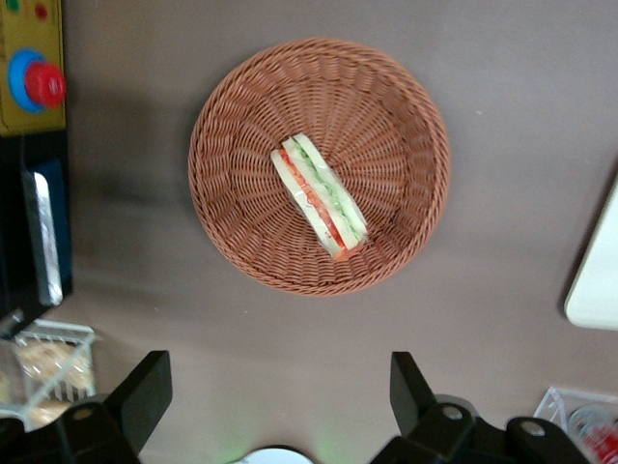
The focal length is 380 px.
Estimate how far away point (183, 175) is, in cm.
48.3
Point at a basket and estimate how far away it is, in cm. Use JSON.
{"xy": [232, 232], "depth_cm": 47.4}
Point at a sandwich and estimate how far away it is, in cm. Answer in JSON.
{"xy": [320, 196], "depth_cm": 39.8}
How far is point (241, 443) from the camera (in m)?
0.674
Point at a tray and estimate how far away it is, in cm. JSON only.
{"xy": [593, 271], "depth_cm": 50.8}
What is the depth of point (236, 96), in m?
0.404
